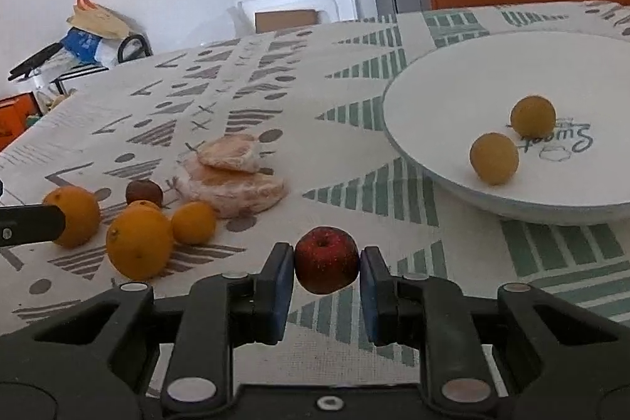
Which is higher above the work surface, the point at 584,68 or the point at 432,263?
The point at 584,68.
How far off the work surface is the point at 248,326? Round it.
8cm.
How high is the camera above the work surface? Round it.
16cm.
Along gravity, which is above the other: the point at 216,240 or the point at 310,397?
The point at 310,397.
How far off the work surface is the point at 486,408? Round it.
10cm.
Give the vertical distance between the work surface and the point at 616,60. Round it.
3cm.
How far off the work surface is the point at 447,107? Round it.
2cm.
